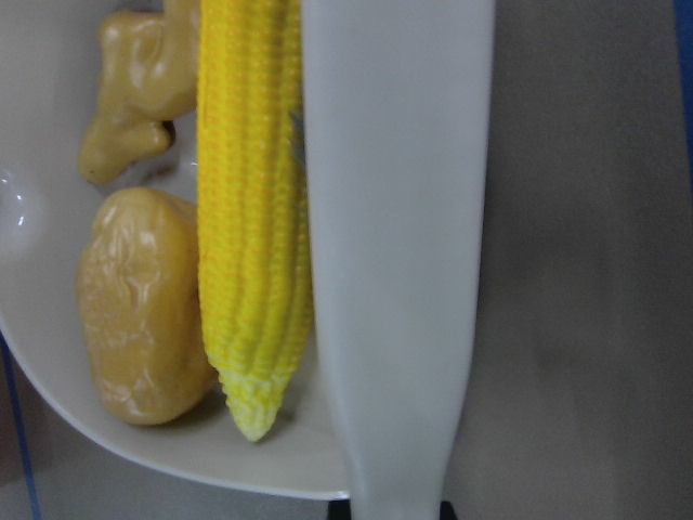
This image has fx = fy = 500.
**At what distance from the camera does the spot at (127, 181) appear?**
Roughly 24.2 centimeters from the viewpoint.

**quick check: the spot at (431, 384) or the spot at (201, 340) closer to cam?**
Should be the spot at (431, 384).

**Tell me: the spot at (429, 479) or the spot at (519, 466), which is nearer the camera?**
Closer: the spot at (429, 479)

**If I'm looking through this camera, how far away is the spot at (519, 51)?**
It's roughly 15.7 centimeters from the lens.

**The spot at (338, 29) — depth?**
Estimated at 10.5 centimeters.

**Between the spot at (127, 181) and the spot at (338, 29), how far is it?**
They're about 17.3 centimeters apart.

